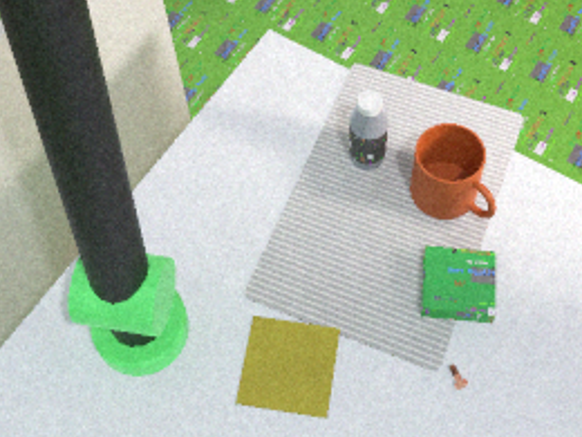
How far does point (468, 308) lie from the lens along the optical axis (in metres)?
1.072

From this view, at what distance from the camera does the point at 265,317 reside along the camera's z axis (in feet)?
3.642

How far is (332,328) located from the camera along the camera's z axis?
1095 mm

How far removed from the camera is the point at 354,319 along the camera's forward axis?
43.37 inches

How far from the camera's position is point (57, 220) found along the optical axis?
1.514 m

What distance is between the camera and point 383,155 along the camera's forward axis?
1181mm

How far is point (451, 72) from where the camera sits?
2.219 m

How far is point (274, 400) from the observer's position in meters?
1.060

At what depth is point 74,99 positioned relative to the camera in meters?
0.716
